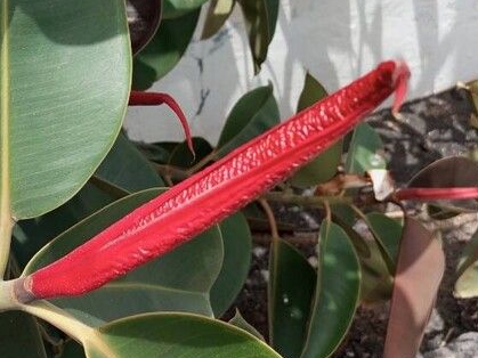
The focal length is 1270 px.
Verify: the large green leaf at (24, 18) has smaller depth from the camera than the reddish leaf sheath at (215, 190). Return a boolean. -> False
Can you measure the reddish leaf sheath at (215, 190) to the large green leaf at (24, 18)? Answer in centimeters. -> 20.6 centimeters
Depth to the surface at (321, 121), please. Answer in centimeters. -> 38.9 centimeters
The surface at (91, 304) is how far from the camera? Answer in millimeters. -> 602 millimeters
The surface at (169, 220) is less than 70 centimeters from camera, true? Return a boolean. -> True
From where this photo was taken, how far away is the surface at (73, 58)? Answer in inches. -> 23.0 inches
